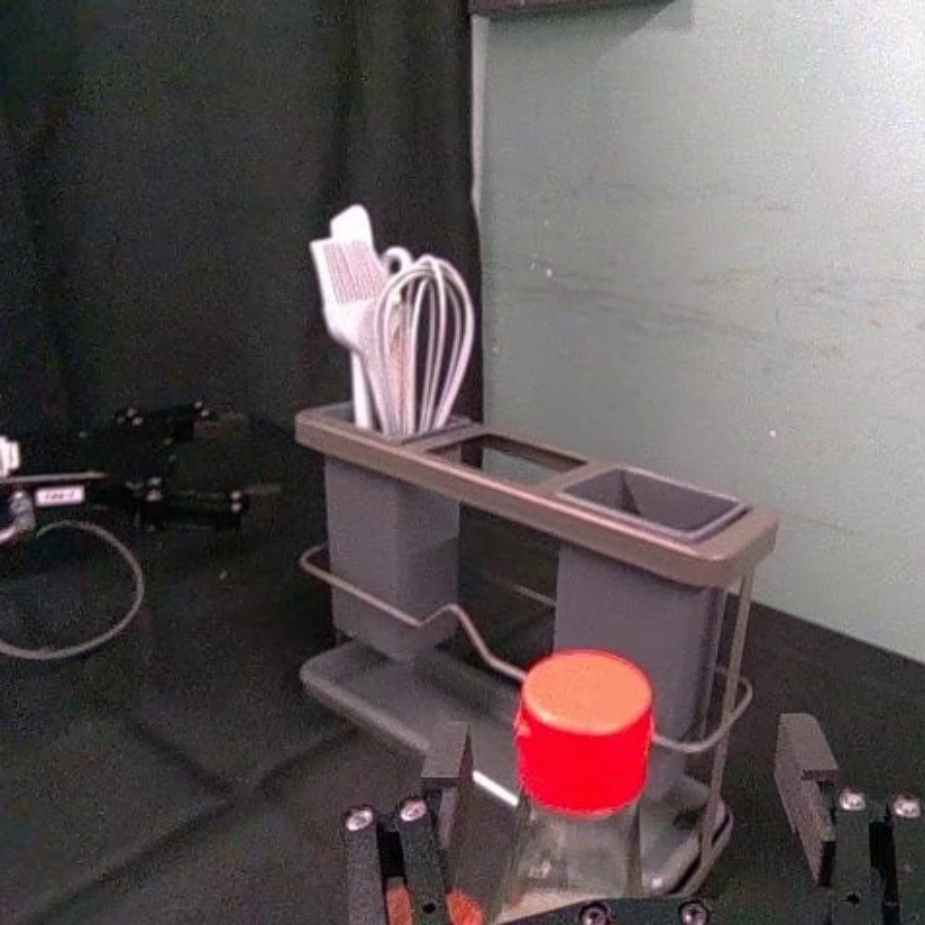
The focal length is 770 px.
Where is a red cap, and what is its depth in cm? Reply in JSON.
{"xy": [584, 710], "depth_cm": 16.2}
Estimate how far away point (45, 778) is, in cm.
36.3
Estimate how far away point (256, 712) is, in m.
0.411
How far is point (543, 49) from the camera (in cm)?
89.0
